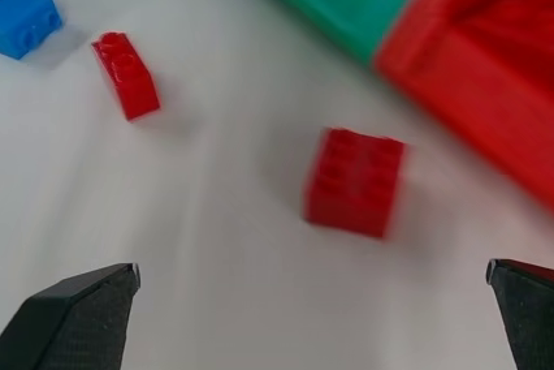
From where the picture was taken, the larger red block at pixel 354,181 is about 18.5cm away.
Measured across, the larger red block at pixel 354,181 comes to 3.2cm.
